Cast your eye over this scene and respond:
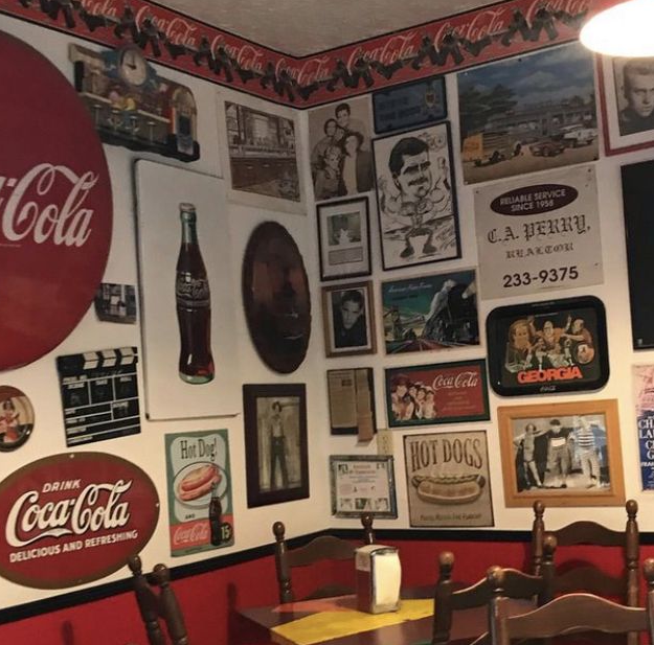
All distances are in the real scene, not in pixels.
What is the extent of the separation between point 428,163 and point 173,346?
1238 millimetres

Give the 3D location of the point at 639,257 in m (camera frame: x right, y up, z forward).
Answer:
(1.07, 0.22, 3.28)

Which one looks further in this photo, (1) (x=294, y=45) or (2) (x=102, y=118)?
(1) (x=294, y=45)

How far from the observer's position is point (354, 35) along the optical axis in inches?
148

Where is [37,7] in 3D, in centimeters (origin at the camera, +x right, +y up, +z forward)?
(-87, 95, 294)

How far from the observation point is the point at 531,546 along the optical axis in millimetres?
3449

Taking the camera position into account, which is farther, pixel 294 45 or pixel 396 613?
pixel 294 45

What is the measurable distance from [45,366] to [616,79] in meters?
2.13

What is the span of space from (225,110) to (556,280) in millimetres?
1382

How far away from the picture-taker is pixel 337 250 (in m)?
3.96

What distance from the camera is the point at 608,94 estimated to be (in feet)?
11.1

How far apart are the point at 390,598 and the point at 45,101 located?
1837mm

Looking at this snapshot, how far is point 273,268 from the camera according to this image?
379 centimetres

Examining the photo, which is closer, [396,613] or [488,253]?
[396,613]

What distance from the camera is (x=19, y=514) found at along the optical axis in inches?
108

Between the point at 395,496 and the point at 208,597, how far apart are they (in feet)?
2.81

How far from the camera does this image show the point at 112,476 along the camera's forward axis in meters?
3.01

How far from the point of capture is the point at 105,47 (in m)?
3.17

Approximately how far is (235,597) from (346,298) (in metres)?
1.25

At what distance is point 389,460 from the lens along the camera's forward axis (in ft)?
12.5

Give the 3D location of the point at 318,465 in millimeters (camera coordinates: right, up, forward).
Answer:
(-34, -584, 3925)
